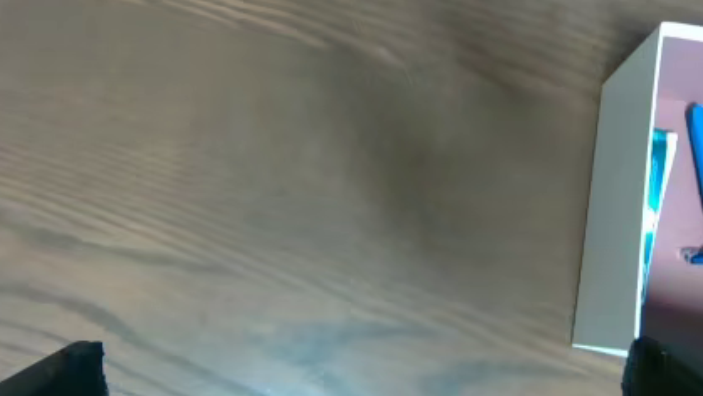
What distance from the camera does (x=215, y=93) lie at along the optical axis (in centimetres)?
41.2

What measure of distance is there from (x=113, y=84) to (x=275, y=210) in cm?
16.4

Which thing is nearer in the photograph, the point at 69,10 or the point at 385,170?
the point at 385,170

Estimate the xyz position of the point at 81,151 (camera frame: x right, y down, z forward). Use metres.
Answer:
(-0.202, -0.035, 0.406)

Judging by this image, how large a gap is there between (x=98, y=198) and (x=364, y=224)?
19.6cm

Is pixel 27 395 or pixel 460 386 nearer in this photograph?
pixel 27 395

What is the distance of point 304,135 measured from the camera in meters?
0.402

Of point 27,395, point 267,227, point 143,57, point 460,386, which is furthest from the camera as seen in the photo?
point 143,57

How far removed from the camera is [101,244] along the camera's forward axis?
1.282ft

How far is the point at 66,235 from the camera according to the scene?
39.3 centimetres

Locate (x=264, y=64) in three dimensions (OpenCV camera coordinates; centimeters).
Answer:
(-6.7, -10.3, 41.5)

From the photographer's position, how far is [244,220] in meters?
0.390

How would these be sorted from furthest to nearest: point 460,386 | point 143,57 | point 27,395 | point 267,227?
point 143,57 → point 267,227 → point 460,386 → point 27,395

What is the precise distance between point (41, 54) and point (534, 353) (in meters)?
0.430

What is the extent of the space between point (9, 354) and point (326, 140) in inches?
10.42

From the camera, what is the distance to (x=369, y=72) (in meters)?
0.410

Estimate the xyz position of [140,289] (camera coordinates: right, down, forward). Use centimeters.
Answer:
(-14.8, 6.4, 38.3)

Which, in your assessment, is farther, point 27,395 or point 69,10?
point 69,10

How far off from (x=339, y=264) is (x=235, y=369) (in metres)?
0.099

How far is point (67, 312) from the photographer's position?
38.1cm

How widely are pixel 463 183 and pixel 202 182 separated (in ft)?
0.620

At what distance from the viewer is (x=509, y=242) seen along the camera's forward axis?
0.379m

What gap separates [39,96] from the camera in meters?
0.417
